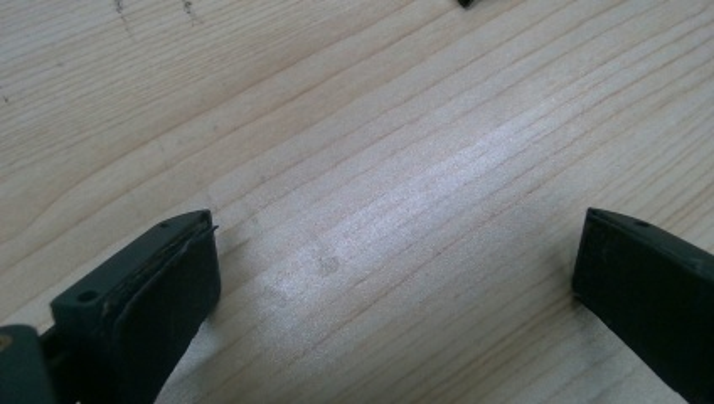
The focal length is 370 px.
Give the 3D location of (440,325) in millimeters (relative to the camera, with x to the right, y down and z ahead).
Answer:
(22, 32, 94)

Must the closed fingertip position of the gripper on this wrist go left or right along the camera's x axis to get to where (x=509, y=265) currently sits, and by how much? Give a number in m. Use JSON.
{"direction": "right", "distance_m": 0.031}

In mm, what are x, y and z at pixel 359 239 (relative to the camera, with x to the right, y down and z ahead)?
(1, 11, 101)

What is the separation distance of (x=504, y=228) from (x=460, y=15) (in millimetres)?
74

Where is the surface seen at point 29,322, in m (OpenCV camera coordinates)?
(-0.087, 0.032, 0.096)

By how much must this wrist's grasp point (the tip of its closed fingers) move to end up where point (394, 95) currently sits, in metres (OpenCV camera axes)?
(0.002, -0.040, 0.001)

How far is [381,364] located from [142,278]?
0.194ft

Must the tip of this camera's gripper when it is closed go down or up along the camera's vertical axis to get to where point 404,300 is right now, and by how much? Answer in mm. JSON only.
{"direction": "down", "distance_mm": 19}

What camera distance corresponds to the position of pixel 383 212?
10.3 centimetres

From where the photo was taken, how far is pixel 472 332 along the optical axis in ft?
0.306

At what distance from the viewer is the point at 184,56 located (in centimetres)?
11.9

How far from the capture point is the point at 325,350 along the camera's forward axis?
93 mm

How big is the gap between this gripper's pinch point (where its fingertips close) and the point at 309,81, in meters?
0.052

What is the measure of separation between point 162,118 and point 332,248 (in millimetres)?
67

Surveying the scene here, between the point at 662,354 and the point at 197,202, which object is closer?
the point at 662,354

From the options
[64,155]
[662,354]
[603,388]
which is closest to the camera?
[662,354]

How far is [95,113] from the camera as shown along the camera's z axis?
113mm

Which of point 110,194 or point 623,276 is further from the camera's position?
point 110,194

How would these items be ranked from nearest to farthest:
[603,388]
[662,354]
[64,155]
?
[662,354] → [603,388] → [64,155]

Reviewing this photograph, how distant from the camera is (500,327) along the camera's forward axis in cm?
9.3

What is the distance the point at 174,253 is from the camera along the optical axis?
0.071 m

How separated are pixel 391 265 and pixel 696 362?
0.061 meters

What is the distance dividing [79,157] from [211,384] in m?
0.078

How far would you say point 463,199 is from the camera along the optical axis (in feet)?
0.340

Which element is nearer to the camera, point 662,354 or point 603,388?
point 662,354

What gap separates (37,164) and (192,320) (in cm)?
7.8

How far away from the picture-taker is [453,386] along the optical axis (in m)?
0.090
